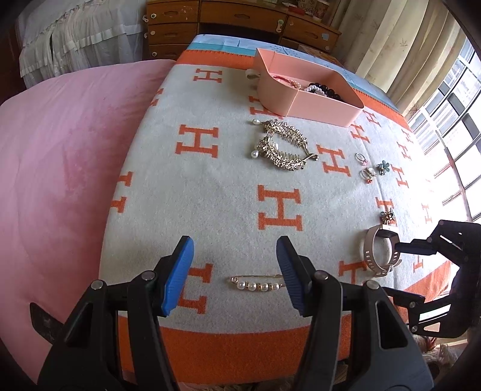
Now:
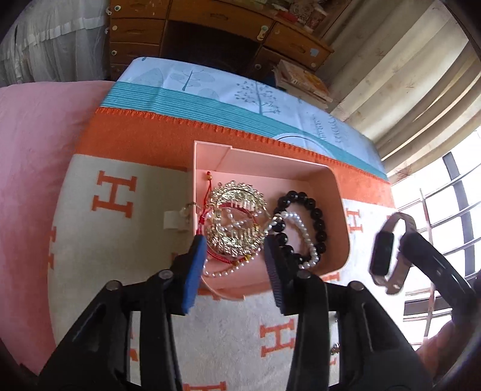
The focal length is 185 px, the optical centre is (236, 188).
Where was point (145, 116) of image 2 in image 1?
[219, 53]
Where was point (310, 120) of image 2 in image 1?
[324, 66]
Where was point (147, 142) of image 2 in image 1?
[224, 61]
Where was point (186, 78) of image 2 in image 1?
[237, 42]
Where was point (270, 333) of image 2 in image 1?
[325, 152]
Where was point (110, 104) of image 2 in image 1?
[193, 49]
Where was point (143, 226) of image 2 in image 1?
[229, 85]
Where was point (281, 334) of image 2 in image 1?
[335, 157]
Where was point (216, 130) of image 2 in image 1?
hidden
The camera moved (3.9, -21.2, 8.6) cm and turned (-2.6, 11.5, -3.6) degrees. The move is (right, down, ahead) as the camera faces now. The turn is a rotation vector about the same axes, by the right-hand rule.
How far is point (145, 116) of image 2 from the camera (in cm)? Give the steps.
In image 1: (219, 53)
Lens distortion: too large to triangulate
Depth ≈ 20.2 cm
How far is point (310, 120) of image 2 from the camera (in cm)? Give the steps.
In image 1: (324, 66)
Lens distortion: too large to triangulate
Depth ≈ 33.5 cm
